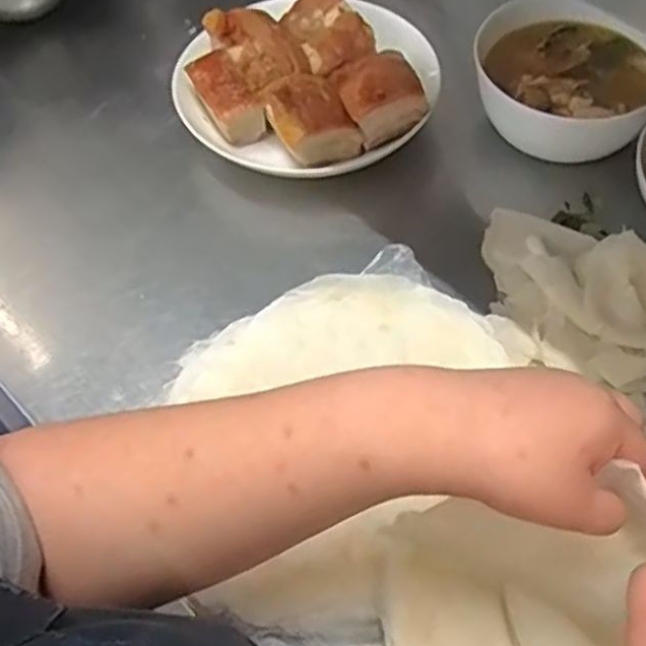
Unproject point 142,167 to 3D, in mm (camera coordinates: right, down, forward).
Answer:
(-177, -153, 754)

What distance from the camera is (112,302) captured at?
2.165ft

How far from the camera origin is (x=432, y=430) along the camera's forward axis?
30.3cm

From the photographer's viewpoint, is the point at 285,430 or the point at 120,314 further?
the point at 120,314

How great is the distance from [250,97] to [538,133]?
0.872ft

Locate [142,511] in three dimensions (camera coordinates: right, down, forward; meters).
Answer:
(-0.081, 0.086, 0.327)

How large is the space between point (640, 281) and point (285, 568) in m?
0.36

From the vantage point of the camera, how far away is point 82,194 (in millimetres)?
745

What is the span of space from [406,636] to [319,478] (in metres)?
0.18

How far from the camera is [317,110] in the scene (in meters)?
0.67

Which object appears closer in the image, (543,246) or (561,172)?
(543,246)

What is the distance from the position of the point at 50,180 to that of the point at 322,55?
0.30 m

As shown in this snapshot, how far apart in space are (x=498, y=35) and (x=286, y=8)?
0.22 m

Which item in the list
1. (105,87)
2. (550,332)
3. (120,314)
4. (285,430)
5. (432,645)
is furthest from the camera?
(105,87)

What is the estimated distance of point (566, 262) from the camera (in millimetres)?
597

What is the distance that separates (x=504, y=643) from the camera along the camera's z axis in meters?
0.41

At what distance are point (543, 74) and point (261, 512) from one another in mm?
549

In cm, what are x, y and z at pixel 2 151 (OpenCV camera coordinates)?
(-33.1, -17.5, 80.8)

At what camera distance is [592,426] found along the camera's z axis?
0.31 metres

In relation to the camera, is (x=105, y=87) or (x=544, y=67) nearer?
(x=544, y=67)

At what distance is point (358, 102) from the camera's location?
26.40 inches

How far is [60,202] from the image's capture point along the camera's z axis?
746 mm

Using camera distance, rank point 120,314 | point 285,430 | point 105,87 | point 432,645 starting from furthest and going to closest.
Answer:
point 105,87, point 120,314, point 432,645, point 285,430
